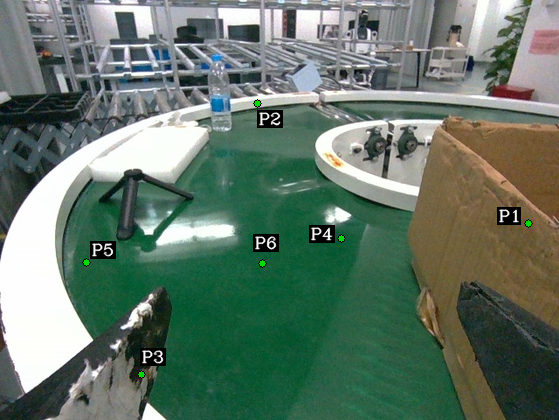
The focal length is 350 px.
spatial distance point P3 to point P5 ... 487 mm
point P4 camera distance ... 558 mm
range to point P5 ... 497 mm
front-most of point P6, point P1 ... point P1
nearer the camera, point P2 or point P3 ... point P3
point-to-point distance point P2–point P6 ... 972 mm
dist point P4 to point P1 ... 348 mm
